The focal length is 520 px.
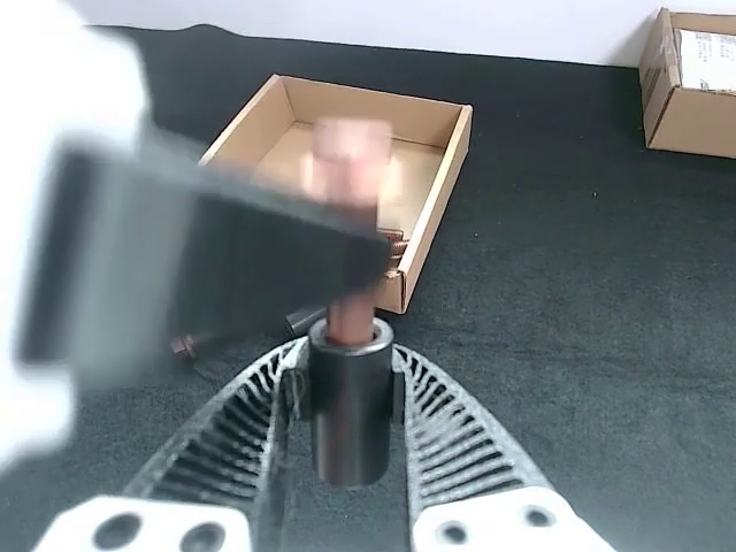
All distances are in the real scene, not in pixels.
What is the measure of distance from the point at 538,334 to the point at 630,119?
0.778ft

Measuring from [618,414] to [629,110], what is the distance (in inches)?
11.17

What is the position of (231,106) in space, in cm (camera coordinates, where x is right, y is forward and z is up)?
(-12.6, 49.8, 15.5)

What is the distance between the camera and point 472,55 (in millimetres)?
520

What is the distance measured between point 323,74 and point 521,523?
506 mm

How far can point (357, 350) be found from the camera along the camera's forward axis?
11.7 cm

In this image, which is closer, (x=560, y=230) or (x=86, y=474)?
(x=86, y=474)

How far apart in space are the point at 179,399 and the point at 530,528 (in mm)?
266

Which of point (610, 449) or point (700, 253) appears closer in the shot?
point (610, 449)

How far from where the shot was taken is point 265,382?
0.113 metres

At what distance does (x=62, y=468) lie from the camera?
0.282 metres

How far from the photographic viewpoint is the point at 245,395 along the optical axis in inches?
4.22

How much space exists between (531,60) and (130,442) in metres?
0.468

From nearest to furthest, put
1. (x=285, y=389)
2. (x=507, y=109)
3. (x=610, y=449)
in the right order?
(x=285, y=389) < (x=610, y=449) < (x=507, y=109)

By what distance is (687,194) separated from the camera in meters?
0.374

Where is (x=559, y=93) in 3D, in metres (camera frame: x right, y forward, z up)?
(0.175, 0.468, 0.157)

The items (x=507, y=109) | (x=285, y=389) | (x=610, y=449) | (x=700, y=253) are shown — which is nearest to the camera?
(x=285, y=389)

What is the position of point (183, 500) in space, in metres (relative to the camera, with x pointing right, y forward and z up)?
(-0.028, 0.081, -0.036)

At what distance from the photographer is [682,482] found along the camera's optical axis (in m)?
0.252

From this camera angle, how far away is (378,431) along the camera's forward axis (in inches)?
4.98

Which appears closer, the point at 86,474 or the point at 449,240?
the point at 86,474

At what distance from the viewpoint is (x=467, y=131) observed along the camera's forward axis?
0.406 m

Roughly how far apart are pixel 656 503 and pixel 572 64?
0.396 m
